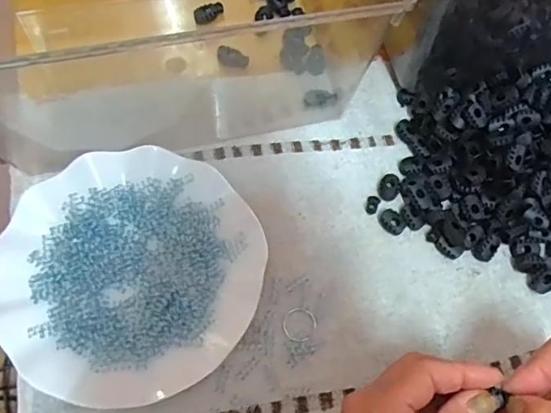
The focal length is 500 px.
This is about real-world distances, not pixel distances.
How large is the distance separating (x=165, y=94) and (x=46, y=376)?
0.805 feet

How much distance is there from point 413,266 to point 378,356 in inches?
3.05

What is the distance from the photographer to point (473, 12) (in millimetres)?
357

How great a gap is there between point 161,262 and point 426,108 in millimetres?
258

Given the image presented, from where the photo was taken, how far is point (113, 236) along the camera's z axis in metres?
0.380

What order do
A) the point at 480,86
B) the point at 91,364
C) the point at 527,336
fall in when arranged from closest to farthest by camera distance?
the point at 91,364, the point at 527,336, the point at 480,86

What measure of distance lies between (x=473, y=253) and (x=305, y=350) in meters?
0.158

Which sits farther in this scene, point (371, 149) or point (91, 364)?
point (371, 149)

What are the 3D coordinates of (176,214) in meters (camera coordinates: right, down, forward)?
(-0.076, 0.006, 0.388)

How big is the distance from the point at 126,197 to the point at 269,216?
112mm

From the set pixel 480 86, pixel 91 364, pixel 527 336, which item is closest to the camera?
pixel 91 364

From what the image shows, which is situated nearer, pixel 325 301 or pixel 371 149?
pixel 325 301

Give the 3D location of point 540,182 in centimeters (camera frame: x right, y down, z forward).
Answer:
(21.3, -1.9, 39.1)

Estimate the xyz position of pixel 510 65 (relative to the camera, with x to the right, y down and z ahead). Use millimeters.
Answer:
(209, -125, 432)

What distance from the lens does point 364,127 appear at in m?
0.439

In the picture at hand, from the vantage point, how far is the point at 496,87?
423 millimetres

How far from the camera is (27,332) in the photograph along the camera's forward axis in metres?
0.341

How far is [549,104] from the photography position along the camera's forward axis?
16.21 inches

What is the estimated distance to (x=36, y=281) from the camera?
35.8cm

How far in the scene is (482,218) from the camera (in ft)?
1.281

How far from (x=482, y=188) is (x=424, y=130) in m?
0.069

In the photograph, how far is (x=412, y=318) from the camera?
14.83 inches
